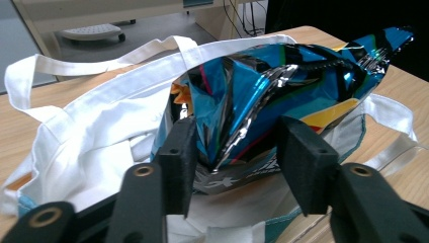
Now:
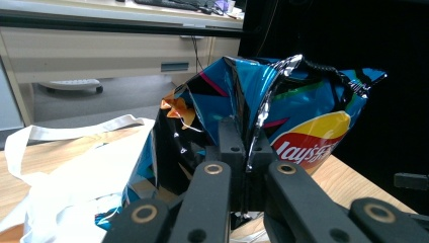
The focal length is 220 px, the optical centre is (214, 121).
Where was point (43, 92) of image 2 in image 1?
[68, 45]
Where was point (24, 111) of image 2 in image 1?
hidden
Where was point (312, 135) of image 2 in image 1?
moved
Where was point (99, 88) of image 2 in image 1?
[121, 36]
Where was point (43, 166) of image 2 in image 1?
[64, 106]
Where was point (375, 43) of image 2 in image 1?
out of view
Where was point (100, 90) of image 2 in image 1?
[123, 38]
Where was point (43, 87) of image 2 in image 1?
[66, 40]
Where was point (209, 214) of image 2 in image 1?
on the gripper
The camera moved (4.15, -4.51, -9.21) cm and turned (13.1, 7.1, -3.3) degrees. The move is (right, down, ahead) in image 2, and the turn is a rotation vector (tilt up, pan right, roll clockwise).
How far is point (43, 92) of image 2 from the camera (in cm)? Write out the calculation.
Match in image 1: (68, 45)
Lens distortion: small
With the camera's turn undone = (68, 45) rotated by (-13.1, -7.1, 3.3) degrees = (39, 85)
Disparity in y = 85 − 92 = -7 px, too small to triangulate
Depth ≈ 167.7 cm
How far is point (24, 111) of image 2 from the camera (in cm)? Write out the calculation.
Match in image 1: hidden, so can't triangulate
Depth ≈ 117.7 cm
